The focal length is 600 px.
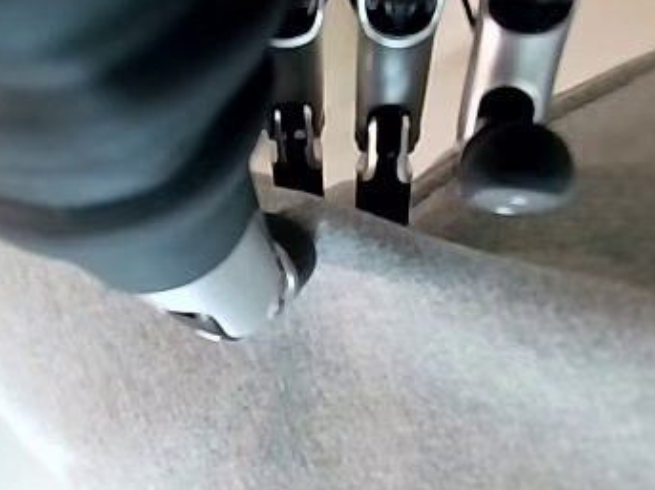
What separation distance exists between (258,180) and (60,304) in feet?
0.182

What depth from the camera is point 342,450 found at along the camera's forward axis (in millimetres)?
138

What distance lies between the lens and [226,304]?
98 mm

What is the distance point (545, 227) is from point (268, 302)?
0.074m

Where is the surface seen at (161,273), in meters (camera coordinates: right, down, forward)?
(-0.021, 0.004, 0.073)

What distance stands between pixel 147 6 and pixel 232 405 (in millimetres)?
105

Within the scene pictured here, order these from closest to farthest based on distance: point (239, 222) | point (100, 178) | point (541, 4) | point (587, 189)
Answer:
point (100, 178), point (239, 222), point (541, 4), point (587, 189)

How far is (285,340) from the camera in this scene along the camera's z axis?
0.137 metres

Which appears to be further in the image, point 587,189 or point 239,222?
point 587,189

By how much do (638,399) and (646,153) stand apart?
2.37 inches

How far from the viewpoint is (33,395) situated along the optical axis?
0.132m

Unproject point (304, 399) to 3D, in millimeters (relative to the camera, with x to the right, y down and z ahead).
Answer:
(-5, 36, 137)

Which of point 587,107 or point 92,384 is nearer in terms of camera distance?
point 92,384

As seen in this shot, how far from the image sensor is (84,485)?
0.133 meters

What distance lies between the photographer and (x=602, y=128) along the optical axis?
0.163m

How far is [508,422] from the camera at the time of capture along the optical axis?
0.135m

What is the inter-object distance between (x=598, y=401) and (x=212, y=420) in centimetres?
8.4

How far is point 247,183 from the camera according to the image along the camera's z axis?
8.0 centimetres

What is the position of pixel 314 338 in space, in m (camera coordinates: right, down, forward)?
(-0.003, 0.021, 0.137)

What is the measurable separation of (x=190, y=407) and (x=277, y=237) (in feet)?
0.148

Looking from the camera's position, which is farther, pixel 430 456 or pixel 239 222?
pixel 430 456

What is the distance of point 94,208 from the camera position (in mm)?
59

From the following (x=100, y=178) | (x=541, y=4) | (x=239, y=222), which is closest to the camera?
(x=100, y=178)
